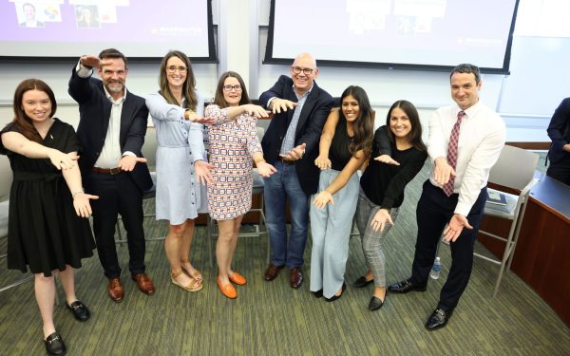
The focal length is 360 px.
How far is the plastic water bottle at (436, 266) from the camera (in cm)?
287.1
